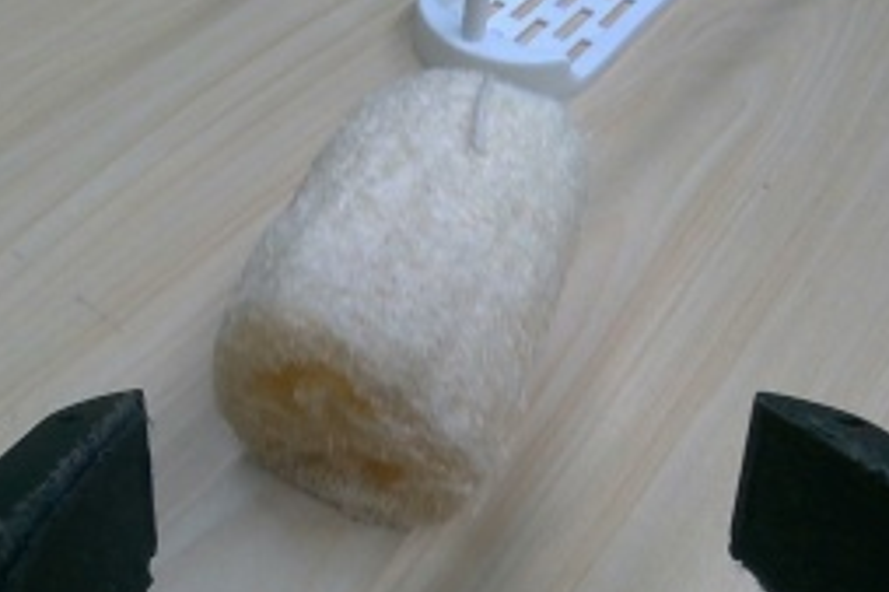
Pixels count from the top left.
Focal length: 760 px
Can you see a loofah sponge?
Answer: yes
